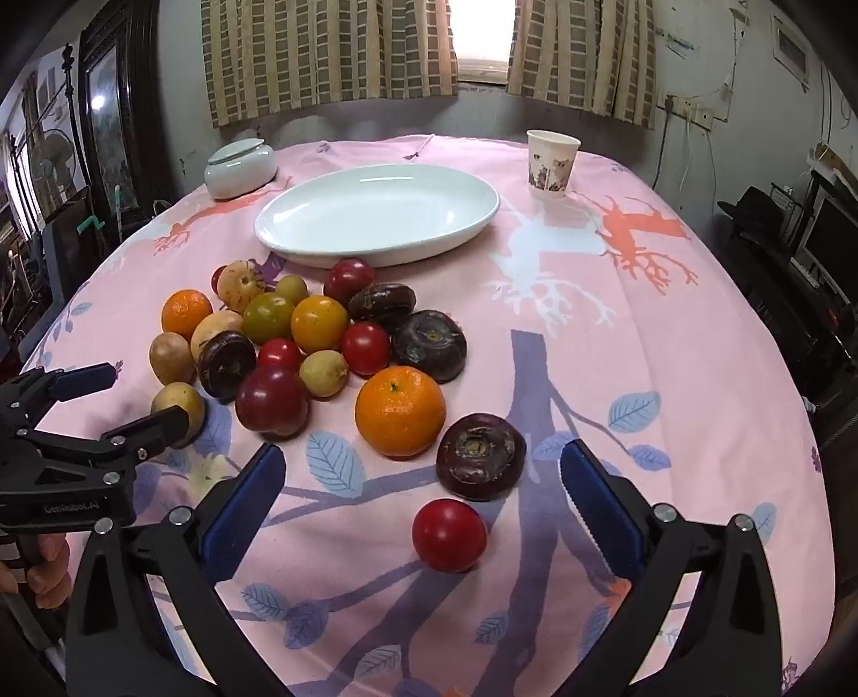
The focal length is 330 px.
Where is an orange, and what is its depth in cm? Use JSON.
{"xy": [400, 407], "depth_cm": 14.7}
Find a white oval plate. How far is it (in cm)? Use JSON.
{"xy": [379, 214], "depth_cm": 34.2}
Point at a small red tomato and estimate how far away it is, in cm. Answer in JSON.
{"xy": [448, 533], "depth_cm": 11.2}
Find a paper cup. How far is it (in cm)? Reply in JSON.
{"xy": [552, 151], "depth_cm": 33.2}
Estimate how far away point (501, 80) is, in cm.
75.6
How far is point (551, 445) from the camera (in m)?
0.162
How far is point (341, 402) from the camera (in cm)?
18.5
